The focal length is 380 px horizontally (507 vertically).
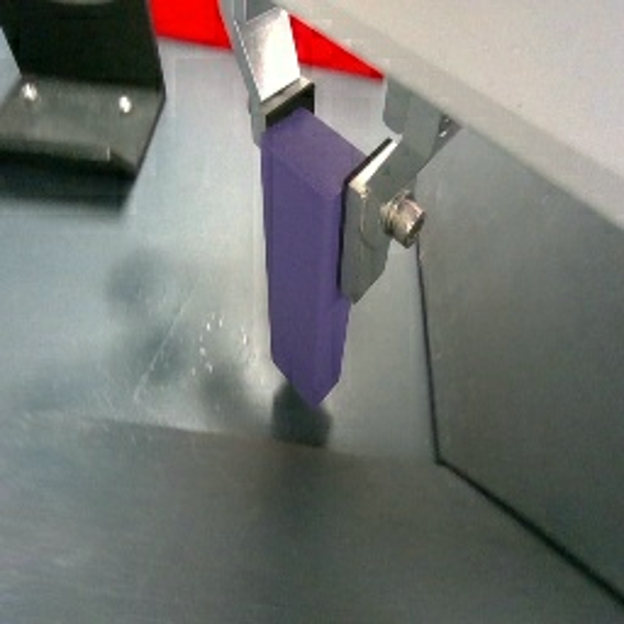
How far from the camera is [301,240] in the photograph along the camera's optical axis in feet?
0.446

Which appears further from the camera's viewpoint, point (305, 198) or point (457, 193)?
point (457, 193)

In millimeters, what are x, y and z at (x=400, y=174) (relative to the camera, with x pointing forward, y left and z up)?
(109, -28, 30)

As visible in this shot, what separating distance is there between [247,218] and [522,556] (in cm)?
21.2

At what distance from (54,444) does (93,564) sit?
0.067 metres

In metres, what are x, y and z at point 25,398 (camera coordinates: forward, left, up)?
(0.200, 0.148, -0.035)

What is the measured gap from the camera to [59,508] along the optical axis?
13.1 cm

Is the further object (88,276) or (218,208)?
(218,208)

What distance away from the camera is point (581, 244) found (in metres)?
0.177

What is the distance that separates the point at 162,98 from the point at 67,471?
24.5 cm

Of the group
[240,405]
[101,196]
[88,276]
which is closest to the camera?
[240,405]

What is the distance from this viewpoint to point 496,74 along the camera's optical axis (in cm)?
6.3

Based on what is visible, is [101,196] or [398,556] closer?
[398,556]

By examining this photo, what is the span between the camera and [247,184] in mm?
283

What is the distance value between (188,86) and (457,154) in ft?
0.752

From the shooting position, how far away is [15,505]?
0.426ft

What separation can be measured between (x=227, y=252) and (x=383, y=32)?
19.1 centimetres

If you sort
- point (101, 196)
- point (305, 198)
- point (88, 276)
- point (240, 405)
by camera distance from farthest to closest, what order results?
point (101, 196), point (88, 276), point (240, 405), point (305, 198)

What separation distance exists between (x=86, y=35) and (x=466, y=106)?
1.066ft

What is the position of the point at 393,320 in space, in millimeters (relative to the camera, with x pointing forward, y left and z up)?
(238, -55, -4)

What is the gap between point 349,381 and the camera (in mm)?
217

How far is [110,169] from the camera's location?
0.855 ft

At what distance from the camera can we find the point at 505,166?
22.6cm
